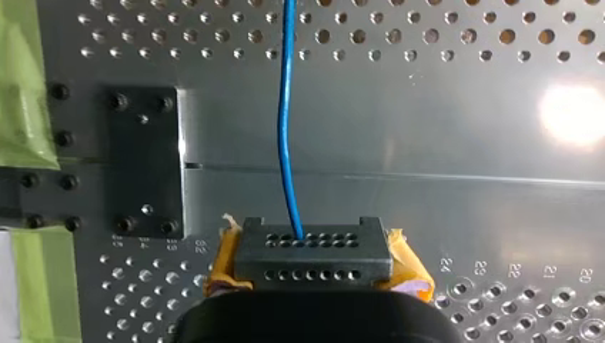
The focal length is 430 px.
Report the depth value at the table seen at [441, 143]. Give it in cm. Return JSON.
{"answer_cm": 25.1}

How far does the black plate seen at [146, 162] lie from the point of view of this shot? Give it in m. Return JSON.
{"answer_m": 0.279}

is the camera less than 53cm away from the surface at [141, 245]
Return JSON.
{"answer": true}

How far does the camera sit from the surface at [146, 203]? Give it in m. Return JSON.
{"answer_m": 0.285}

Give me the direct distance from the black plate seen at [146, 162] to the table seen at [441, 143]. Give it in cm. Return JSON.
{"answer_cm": 18.5}

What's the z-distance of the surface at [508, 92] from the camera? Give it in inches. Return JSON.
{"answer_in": 9.4}

